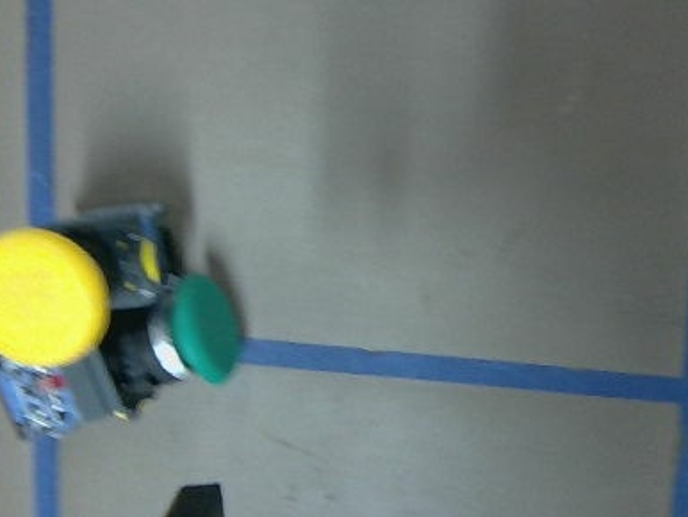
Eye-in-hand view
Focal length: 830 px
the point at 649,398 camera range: 30 centimetres.
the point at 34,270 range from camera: 24 centimetres.
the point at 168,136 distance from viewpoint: 30 centimetres.
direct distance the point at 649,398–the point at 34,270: 21 centimetres.
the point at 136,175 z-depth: 30 centimetres.
